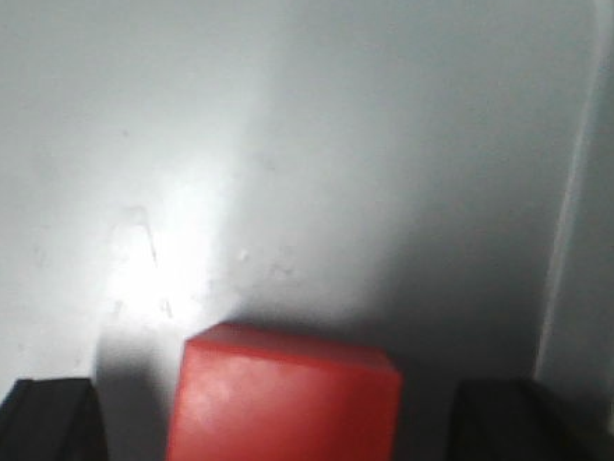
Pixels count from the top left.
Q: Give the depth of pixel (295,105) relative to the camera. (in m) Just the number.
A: 0.159
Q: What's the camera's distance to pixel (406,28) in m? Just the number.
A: 0.160
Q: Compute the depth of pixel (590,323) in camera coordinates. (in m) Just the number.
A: 0.145
